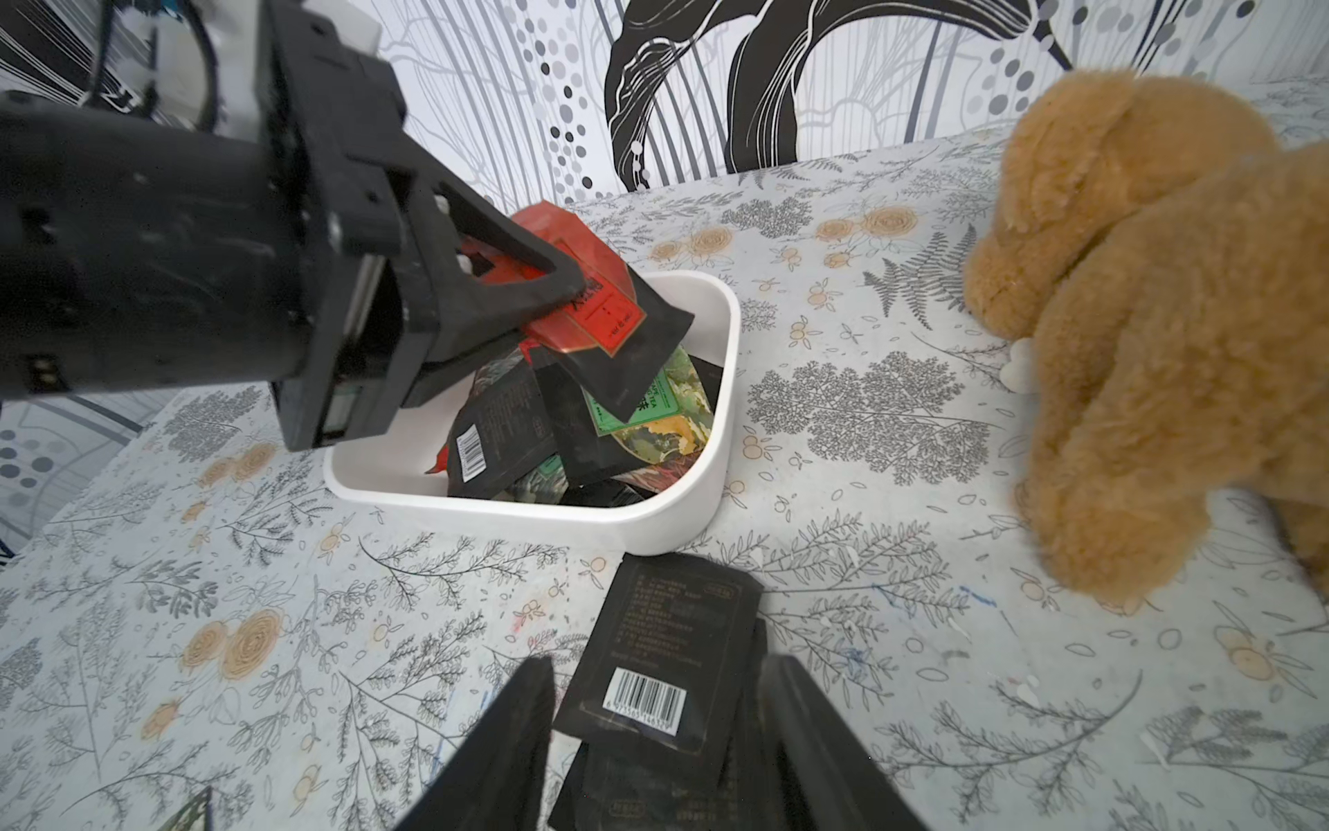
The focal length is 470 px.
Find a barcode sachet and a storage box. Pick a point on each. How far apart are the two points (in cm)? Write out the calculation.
Barcode sachet: pixel (639, 697), depth ≈ 20.3 cm
Storage box: pixel (376, 469), depth ≈ 29.6 cm
Offset in the image plane ≈ 19.0 cm
Depth offset = 29.6 - 20.3 = 9.3 cm
Straight-line distance = √(offset in the image plane² + depth offset²) = √(19.0² + 9.3²) = 21.2 cm
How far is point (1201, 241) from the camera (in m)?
0.146
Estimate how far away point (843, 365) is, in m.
0.298
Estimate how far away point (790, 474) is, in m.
0.263
